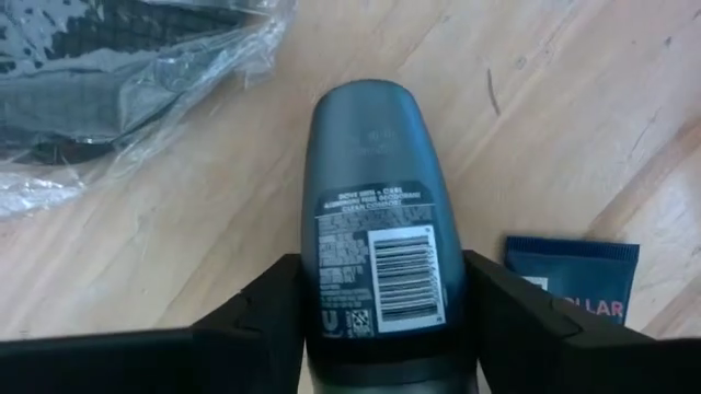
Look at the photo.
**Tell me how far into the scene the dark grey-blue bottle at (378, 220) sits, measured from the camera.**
81mm.

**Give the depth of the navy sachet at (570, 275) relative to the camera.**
112mm.

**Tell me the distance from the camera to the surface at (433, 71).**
98mm.

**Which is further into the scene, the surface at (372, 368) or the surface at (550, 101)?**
The surface at (550, 101).

